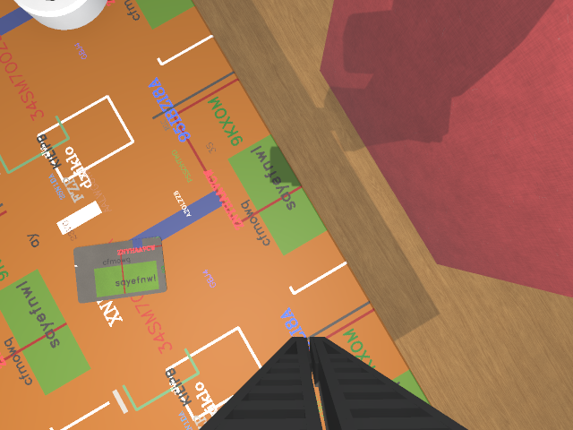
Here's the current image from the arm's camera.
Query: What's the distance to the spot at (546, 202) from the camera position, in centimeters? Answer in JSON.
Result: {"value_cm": 40.4}
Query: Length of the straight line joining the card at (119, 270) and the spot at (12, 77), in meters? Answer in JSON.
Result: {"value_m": 0.222}
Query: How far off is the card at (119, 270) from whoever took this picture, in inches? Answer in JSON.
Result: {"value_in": 10.4}
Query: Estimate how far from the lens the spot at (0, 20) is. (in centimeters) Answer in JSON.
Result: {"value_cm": 27.7}
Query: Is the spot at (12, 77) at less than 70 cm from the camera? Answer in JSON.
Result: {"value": true}
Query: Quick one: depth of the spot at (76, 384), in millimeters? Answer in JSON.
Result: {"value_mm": 260}
